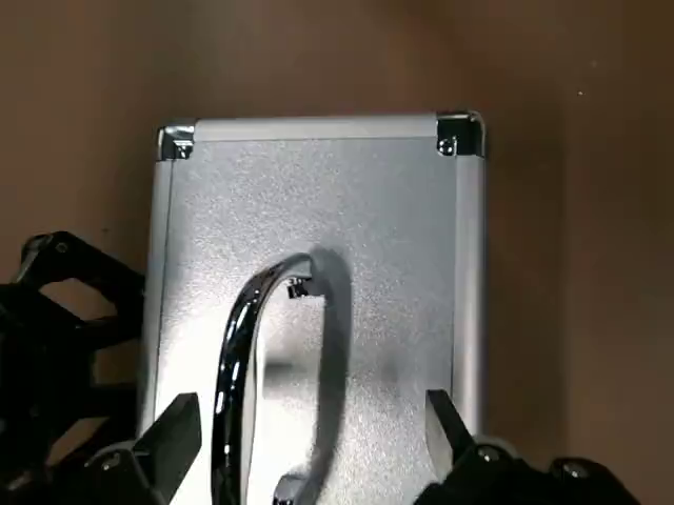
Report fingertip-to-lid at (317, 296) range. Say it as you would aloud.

Four centimetres

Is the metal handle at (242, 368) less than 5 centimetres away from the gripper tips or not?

Yes

